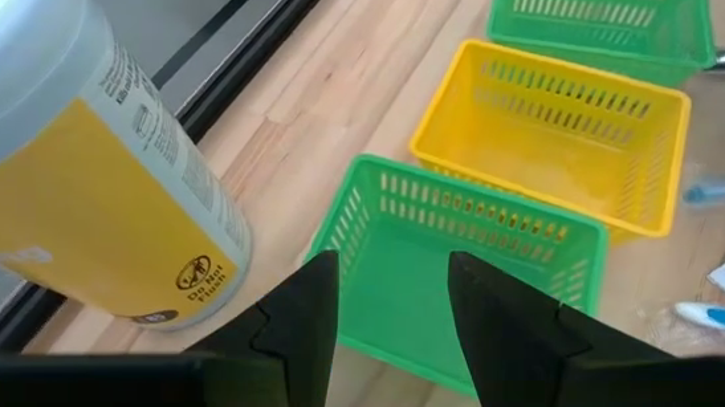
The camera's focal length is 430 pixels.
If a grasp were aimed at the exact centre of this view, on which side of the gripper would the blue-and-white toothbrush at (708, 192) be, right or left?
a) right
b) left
a
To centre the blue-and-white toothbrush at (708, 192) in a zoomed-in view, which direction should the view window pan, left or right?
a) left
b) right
b
